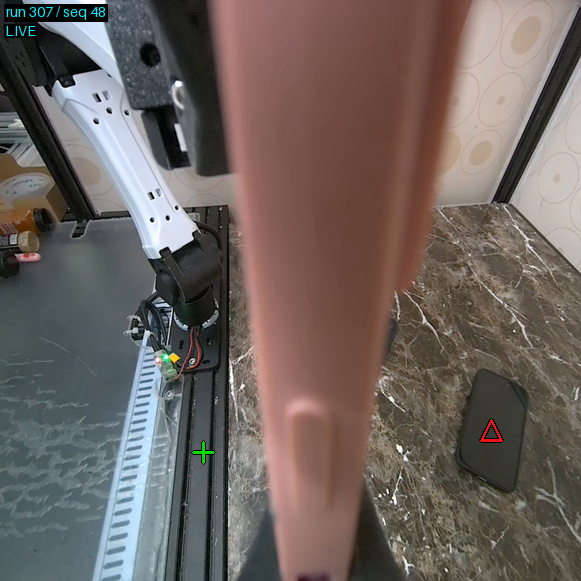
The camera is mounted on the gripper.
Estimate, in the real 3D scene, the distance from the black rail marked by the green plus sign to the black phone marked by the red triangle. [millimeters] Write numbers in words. Three hundred eighty millimetres
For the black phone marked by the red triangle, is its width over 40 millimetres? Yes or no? Yes
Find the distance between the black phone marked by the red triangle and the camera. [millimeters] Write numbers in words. Four hundred forty millimetres
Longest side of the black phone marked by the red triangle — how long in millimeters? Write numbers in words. One hundred fifty millimetres
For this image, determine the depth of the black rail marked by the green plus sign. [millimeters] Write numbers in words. Four hundred seven millimetres
